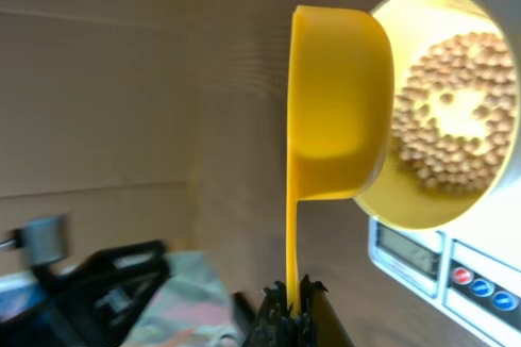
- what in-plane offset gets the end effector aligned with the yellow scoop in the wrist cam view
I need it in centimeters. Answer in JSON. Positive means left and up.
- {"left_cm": -1.7, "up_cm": 5.8}
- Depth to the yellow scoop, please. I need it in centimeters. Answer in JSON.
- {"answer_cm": 10.2}
